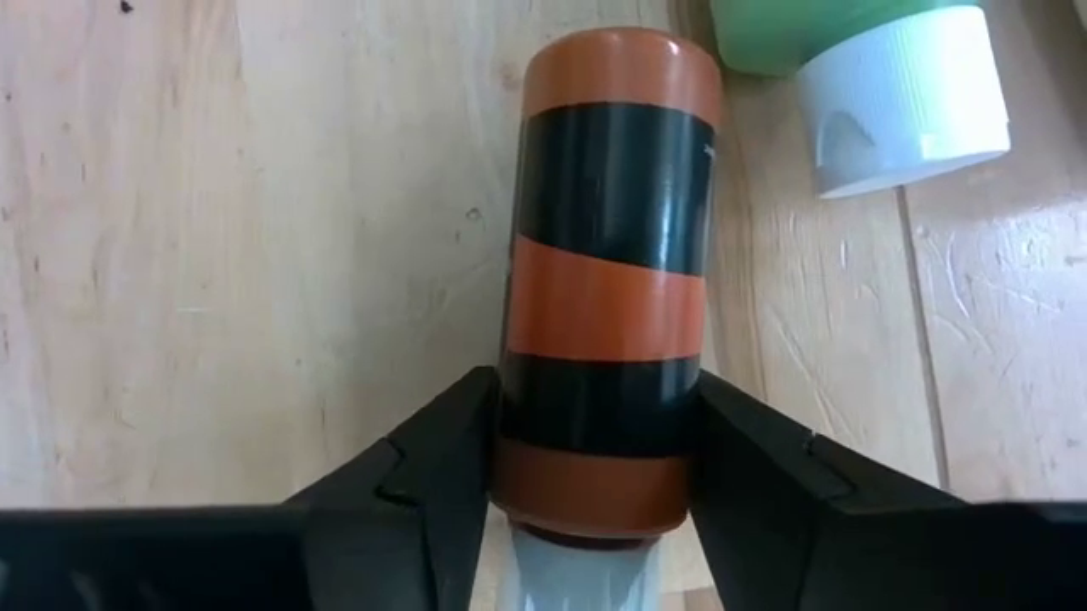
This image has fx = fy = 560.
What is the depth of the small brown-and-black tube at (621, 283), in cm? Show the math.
Real span ≈ 3.0 cm
Opposite edges: (512, 274), (703, 290)
Span in the image = √((703 − 512)² + (290 − 274)²) = 192 px
Depth = focal length × real span / span in the image = 560 × 3.0 / 192 = 8.8 cm
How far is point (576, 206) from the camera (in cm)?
8.2
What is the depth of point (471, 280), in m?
0.107
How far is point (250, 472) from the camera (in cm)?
10.5
